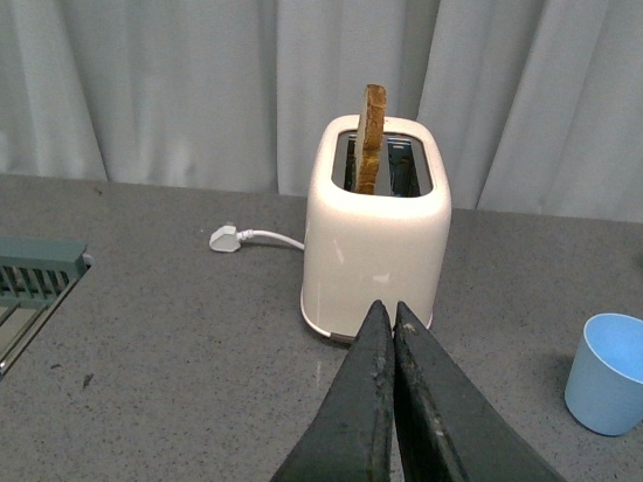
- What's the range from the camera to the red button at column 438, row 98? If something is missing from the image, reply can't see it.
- can't see it
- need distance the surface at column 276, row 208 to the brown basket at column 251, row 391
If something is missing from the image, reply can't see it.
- can't see it
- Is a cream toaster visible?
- yep
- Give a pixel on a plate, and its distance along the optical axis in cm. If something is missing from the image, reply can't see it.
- can't see it
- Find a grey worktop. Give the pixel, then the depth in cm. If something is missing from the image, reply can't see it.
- column 200, row 435, 38.9 centimetres
